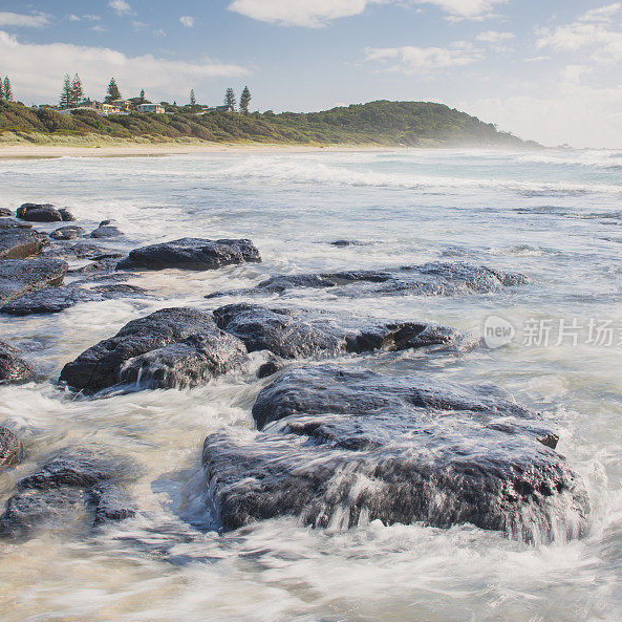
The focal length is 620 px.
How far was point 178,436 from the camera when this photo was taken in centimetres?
333

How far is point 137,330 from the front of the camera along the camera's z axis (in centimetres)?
447

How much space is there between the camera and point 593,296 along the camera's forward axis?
661 centimetres

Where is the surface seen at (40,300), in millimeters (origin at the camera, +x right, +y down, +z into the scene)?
(-2589, -99, 5925)

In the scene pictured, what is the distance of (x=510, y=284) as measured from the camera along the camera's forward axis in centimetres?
708

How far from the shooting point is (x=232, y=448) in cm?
291

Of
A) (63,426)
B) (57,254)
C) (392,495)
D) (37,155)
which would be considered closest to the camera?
(392,495)

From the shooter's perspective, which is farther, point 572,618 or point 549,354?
point 549,354

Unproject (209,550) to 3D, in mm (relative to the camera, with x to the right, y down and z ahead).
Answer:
(-393, 924, 2376)

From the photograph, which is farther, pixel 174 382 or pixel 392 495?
pixel 174 382

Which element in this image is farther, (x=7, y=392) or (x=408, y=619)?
(x=7, y=392)

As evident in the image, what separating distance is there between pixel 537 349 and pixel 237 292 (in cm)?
318

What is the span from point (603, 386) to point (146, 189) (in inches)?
686

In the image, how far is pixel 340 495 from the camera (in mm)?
2534

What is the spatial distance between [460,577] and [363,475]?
0.56m

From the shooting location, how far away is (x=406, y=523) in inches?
97.1

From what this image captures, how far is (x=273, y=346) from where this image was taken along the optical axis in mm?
4450

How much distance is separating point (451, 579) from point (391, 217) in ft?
37.8

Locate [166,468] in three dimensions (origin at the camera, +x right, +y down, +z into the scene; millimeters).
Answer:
(-706, 767, 3006)

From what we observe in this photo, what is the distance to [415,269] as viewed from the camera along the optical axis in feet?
24.4

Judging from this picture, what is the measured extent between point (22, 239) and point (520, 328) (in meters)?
6.94

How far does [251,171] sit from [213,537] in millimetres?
27154

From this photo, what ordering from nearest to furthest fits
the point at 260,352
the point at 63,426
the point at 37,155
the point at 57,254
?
the point at 63,426, the point at 260,352, the point at 57,254, the point at 37,155
